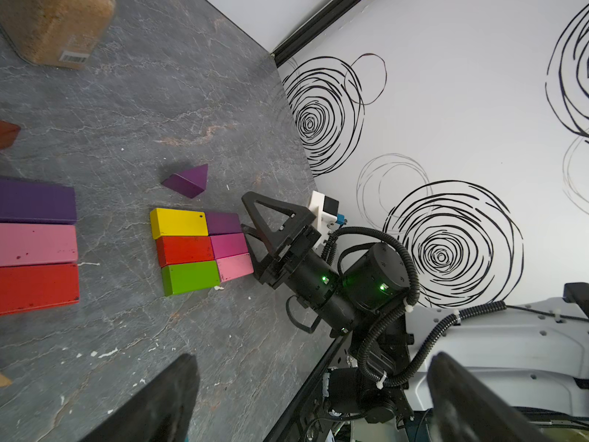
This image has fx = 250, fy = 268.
Please compute the straight-line distance between the point at [366, 392] and the point at [396, 290]. Use cm. Roughly is fine.
Close to 20 cm.
What is the true 3D distance from the point at [554, 115] to the point at [330, 319] in cm? Roughly is fine.
That's roughly 61 cm.
camera to the point at [30, 383] distance pls
Use cm. Roughly is fine.
It's roughly 18 cm from the lens.
depth from camera for the point at [330, 319]
Use cm. Roughly is fine.
About 31 cm from the camera.
The point at [366, 426] or the point at [396, 290]: which one is nearer the camera?
Should be the point at [396, 290].
Compare the depth of the point at [556, 141] and the point at [366, 392]. Which is farther?
That's the point at [556, 141].
How far away from the viewer does the point at [554, 115] sit in cm? Roughly is fine.
That's 48 cm.
Say how far the point at [366, 426] is from the point at [30, 383]. Use cm. Roughly is fine.
Roughly 55 cm in a straight line.
